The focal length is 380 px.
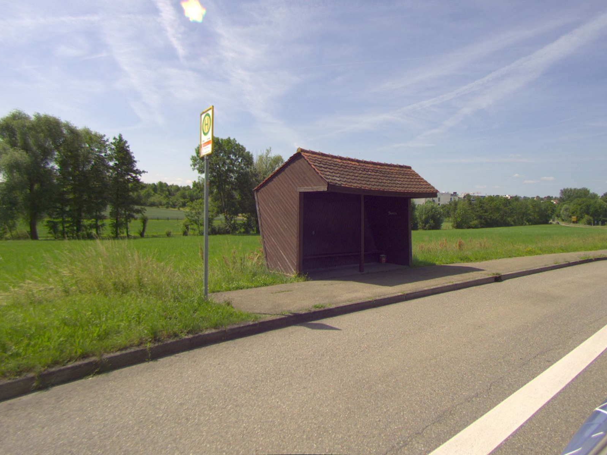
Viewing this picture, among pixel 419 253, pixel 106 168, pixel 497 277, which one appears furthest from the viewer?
pixel 106 168

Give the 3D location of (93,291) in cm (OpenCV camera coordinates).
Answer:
(-325, 96, 587)

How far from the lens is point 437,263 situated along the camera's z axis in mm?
12815

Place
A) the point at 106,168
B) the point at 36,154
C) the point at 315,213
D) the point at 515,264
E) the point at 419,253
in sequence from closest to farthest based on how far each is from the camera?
the point at 315,213 → the point at 515,264 → the point at 419,253 → the point at 36,154 → the point at 106,168

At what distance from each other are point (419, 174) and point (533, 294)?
16.4ft

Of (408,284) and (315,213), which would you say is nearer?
(408,284)

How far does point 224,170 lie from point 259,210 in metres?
64.7

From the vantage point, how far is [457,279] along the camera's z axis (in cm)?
929

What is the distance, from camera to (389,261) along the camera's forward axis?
12743mm

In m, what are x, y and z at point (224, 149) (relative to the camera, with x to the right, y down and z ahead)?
(-15.40, -14.68, 73.80)

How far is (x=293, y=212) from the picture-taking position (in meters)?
9.41

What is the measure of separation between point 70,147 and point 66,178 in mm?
4774

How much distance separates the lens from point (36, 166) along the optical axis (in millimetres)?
58038

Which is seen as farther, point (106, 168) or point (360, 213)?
point (106, 168)

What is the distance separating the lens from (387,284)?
27.4ft

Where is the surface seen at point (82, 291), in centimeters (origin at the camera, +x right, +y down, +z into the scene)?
(-344, 96, 591)

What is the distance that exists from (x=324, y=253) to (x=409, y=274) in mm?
2655

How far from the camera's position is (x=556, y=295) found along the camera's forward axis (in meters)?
8.03

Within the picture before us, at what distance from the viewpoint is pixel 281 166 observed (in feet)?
31.9

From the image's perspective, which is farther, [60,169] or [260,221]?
[60,169]

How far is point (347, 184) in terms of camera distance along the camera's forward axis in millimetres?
8754

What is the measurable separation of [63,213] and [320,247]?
62.1m

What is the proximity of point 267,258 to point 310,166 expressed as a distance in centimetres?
279
